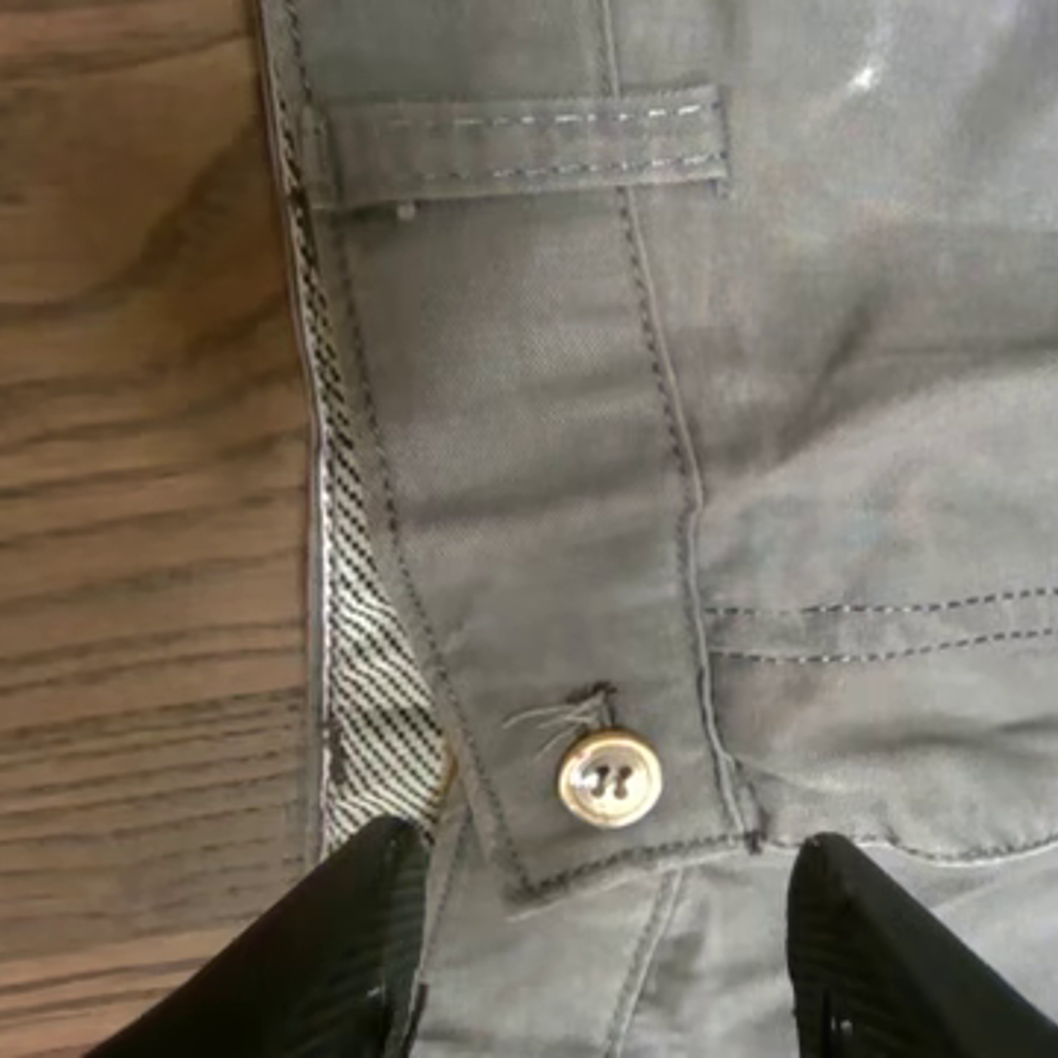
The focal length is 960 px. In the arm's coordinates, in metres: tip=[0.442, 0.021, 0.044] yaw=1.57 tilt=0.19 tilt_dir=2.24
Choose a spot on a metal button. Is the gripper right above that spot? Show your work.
Metal button: at (606, 768)
Spot straight below the gripper: (558, 644)
Error right in the image: about 0.007 m
Error up in the image: about -0.021 m
Image right, in the arm's axes = (cos(yaw), sin(yaw)) = (cos(1.57), sin(1.57)) = (0.001, 1.000)
Image up, in the arm's axes = (-sin(yaw), cos(yaw)) = (-1.000, 0.001)
Move = error right * image right + error up * image up = 0.007 * (0.001, 1.000) + (-0.021) * (-1.000, 0.001) = (0.021, 0.007) m
New position = tip + move = (0.442, 0.021) + (0.021, 0.007) = (0.463, 0.028) m
Distance to move = sqrt(0.021^2 + 0.007^2) = 0.022 m
Lined up (within 0.02 m)? 0.022 >= 0.02, so no
